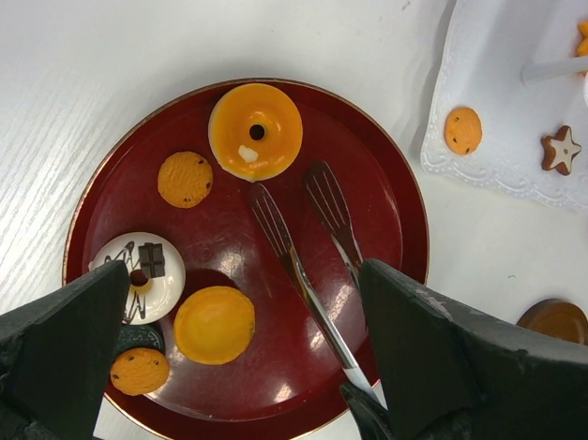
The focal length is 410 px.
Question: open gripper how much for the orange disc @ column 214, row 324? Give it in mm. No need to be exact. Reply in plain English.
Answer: A grasp on the orange disc @ column 214, row 324 requires a jaw opening of about 63 millimetres.

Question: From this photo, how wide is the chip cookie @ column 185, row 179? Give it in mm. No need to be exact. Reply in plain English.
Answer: A grasp on the chip cookie @ column 185, row 179 requires a jaw opening of about 41 millimetres.

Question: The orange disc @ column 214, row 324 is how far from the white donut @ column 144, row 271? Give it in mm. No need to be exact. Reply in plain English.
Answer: The estimated distance from the orange disc @ column 214, row 324 to the white donut @ column 144, row 271 is 68 millimetres.

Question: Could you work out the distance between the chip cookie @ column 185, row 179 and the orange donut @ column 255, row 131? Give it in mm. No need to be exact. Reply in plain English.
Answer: From the chip cookie @ column 185, row 179 to the orange donut @ column 255, row 131 it is 63 millimetres.

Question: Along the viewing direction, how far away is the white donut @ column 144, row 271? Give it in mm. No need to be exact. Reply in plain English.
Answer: In camera coordinates, the white donut @ column 144, row 271 has a depth of 279 millimetres.

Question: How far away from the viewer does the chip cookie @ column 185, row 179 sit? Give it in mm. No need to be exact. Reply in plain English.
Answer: From the lens, the chip cookie @ column 185, row 179 is about 304 millimetres away.

